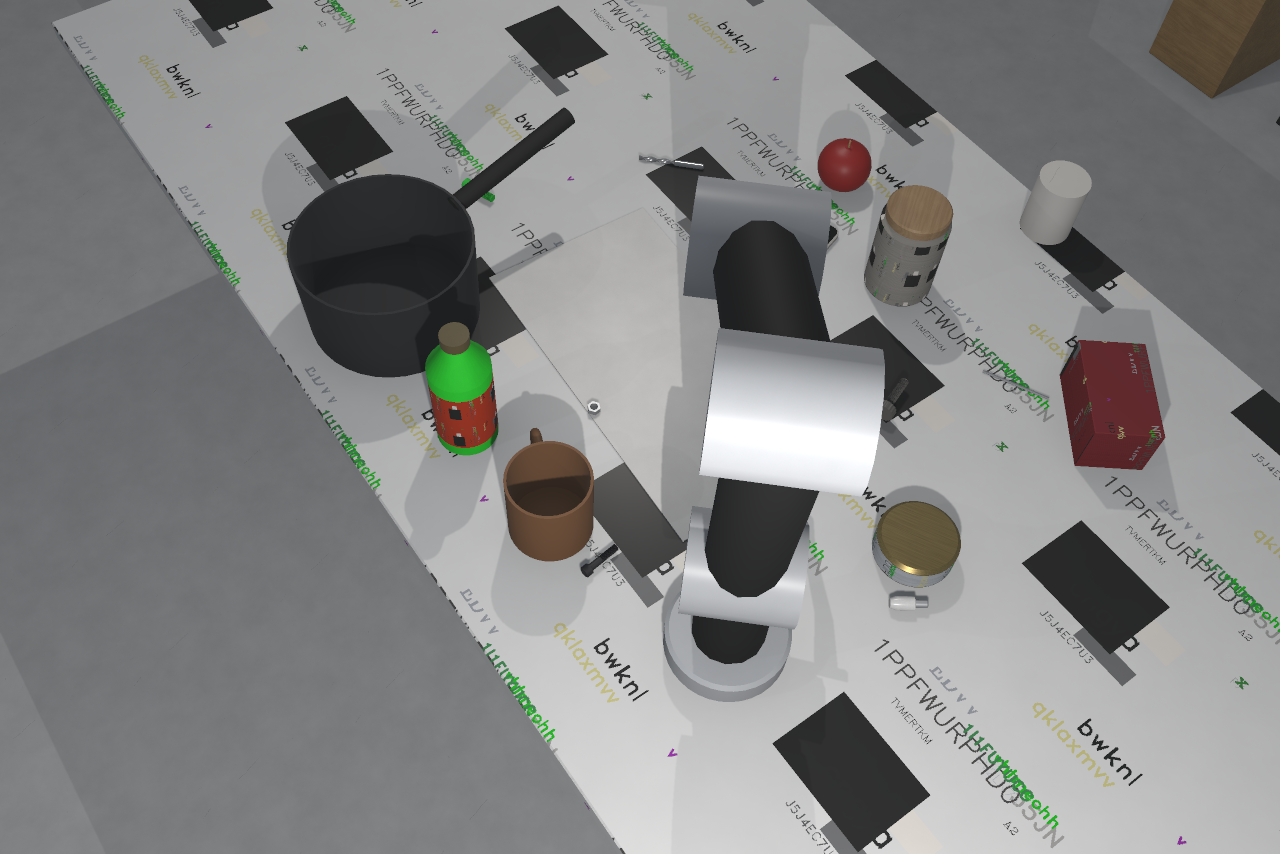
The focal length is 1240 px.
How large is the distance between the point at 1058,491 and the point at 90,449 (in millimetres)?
1658

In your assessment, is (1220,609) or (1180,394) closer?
(1220,609)

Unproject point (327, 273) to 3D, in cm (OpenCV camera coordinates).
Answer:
(-36.4, -17.9, 144.5)

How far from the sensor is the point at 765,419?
2.397 ft

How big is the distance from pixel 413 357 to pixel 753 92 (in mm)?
616

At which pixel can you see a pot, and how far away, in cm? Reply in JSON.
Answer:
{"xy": [395, 262], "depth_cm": 146.1}

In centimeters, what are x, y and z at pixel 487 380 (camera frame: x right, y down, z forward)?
(-15.2, -4.6, 124.0)

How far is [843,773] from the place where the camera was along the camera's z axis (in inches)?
45.27

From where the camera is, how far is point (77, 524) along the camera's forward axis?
2.108 m

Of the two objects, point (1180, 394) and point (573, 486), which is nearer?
point (573, 486)

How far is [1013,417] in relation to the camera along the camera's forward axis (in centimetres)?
137.5

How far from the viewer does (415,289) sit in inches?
56.68

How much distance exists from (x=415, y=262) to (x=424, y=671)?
789mm

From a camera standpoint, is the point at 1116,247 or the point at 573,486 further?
the point at 1116,247

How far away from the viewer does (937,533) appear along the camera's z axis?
1.252m

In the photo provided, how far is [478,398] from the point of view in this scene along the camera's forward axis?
124.6 centimetres

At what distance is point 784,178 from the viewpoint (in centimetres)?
156.3

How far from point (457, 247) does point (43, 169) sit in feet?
5.048
